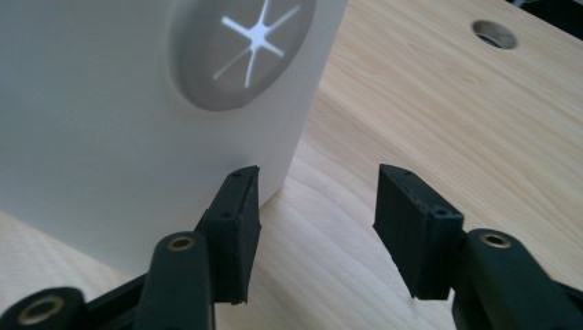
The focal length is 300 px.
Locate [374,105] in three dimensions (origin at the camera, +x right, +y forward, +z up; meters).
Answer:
(0.063, 0.226, 0.045)

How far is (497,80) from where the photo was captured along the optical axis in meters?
0.27

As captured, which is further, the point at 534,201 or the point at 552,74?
the point at 552,74

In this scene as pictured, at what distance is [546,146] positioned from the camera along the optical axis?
0.23m

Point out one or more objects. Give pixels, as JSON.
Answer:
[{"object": "bin", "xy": [103, 138]}, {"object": "grey slit grommet", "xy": [241, 47]}]

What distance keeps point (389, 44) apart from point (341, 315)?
0.23m

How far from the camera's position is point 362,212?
17.7 centimetres

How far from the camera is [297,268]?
0.15 m

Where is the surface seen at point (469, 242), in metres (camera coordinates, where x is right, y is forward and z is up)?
(0.039, 0.064, -0.017)

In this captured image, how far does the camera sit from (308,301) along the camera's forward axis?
0.15m

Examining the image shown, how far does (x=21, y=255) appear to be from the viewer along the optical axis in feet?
0.45

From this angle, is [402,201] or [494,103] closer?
[402,201]

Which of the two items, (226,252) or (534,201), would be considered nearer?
(226,252)

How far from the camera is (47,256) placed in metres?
0.14

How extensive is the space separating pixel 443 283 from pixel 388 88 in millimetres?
192

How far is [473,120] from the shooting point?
0.23 metres

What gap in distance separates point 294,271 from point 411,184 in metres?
0.09

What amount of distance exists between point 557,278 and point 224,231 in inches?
8.05
